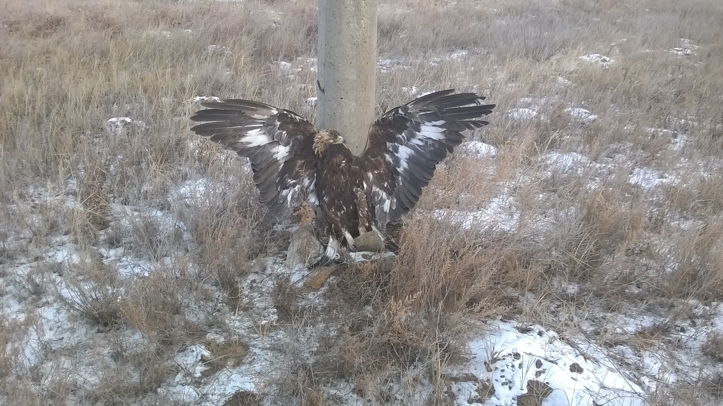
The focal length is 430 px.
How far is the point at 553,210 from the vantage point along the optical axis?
3.84m

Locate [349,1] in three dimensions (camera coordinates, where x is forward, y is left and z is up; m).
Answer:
(2.89, 0.08, 1.35)

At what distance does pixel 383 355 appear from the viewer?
8.20 ft

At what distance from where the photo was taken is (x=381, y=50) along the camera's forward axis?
8.23m

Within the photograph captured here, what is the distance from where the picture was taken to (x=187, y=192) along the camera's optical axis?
3.92m

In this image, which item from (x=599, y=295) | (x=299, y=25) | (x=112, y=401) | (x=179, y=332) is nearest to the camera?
(x=112, y=401)

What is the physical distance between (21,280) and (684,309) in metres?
4.34

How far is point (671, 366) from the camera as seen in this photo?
7.98 ft

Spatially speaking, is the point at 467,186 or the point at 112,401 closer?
the point at 112,401

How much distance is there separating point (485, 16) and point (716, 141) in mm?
7205

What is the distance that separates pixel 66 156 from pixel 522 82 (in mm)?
6009

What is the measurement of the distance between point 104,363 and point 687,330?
3453mm

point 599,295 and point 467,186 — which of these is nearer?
point 599,295

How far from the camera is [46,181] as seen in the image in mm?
3973

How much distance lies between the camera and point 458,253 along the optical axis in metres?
3.22

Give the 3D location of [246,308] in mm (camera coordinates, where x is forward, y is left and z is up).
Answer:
(2857, 758, -698)

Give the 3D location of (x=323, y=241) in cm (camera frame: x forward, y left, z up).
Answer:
(332, 29, -30)

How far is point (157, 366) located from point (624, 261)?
3142 millimetres

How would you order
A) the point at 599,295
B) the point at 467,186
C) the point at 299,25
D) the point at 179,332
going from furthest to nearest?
the point at 299,25, the point at 467,186, the point at 599,295, the point at 179,332

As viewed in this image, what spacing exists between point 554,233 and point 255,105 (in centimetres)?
242

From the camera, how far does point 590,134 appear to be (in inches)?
210

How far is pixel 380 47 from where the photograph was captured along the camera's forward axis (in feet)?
27.6

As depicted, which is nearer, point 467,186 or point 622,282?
point 622,282
